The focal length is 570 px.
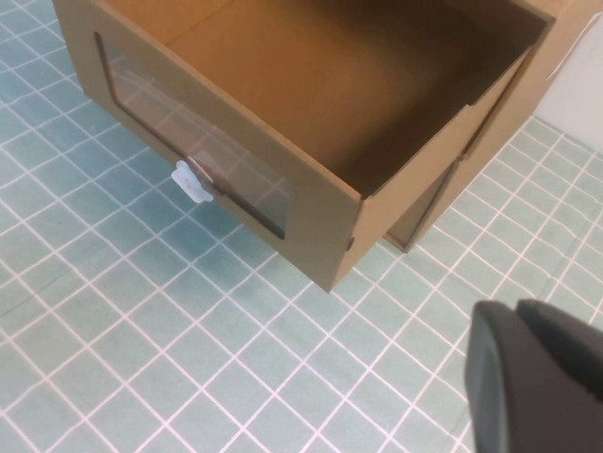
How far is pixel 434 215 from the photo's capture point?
589mm

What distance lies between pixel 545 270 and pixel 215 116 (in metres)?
0.443

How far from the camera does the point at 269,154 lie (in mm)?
354

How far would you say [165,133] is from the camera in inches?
16.75

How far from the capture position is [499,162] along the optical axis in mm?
731

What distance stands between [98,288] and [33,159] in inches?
6.82

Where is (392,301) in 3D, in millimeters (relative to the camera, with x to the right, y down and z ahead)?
(99, 69, 571)

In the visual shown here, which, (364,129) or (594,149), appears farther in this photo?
(594,149)

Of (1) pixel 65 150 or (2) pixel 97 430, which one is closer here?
(2) pixel 97 430

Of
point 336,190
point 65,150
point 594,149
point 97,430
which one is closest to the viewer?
point 336,190

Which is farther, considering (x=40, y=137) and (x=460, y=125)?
(x=40, y=137)

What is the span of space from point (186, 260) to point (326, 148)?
0.177m

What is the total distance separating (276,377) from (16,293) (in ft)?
0.787

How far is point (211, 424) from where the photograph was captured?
46.6 cm

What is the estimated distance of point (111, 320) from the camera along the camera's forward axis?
19.86 inches

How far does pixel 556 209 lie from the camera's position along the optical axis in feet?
2.290

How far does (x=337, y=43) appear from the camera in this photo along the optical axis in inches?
21.74

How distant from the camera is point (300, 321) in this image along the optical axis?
53.8 centimetres

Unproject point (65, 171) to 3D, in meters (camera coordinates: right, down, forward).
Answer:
(-0.236, -0.064, 0.593)

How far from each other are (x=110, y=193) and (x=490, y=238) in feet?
1.372

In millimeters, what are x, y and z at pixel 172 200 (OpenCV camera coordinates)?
(-126, -34, 595)

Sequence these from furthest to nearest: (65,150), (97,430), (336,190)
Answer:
1. (65,150)
2. (97,430)
3. (336,190)

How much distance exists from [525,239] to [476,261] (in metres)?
0.079
